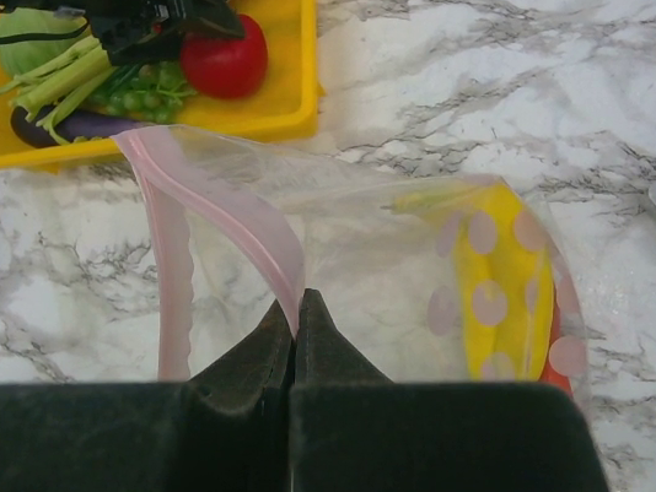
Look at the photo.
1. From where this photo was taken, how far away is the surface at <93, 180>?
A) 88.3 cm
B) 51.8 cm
B
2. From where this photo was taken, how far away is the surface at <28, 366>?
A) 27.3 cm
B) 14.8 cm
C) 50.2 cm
C
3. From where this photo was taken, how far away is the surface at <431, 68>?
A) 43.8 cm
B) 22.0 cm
A
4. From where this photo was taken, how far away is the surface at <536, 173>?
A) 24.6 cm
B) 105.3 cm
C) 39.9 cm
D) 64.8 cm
C
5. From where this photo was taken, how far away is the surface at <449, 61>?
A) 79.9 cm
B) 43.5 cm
B
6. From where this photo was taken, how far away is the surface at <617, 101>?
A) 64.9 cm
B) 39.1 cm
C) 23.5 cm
B
